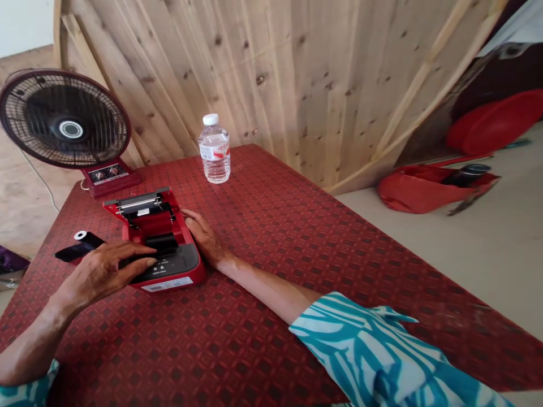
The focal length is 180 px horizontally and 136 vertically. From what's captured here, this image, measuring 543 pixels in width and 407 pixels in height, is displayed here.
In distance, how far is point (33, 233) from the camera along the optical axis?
574mm

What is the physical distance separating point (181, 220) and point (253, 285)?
16.8 cm

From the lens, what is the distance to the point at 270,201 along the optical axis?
19.35 inches

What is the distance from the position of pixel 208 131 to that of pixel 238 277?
1.247ft

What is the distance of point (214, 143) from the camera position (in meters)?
0.41

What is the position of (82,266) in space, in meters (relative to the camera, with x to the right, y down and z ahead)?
(-0.203, 0.103, 0.144)

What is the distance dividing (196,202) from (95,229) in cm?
28.7

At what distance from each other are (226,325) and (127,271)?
18.1 centimetres

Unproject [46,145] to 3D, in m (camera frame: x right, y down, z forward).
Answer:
(-0.616, -0.241, 0.307)

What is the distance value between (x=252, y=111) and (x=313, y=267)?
761 millimetres

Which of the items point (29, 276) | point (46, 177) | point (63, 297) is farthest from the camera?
point (46, 177)

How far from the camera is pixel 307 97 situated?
0.89 m

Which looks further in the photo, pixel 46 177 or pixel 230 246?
pixel 46 177

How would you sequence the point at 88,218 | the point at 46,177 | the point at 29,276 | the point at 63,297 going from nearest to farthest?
the point at 63,297 < the point at 29,276 < the point at 88,218 < the point at 46,177

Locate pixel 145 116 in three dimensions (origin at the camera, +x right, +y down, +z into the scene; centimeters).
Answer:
(-41.4, -43.2, 54.8)

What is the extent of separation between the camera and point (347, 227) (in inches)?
18.22

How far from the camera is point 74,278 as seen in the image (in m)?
0.14

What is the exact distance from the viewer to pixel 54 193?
20.11 inches

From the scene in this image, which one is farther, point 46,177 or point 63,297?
point 46,177

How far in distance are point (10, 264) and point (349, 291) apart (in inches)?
66.81

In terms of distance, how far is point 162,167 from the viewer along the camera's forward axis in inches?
22.28

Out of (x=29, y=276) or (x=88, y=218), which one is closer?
(x=29, y=276)

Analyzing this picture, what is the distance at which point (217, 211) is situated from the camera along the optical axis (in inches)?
17.21
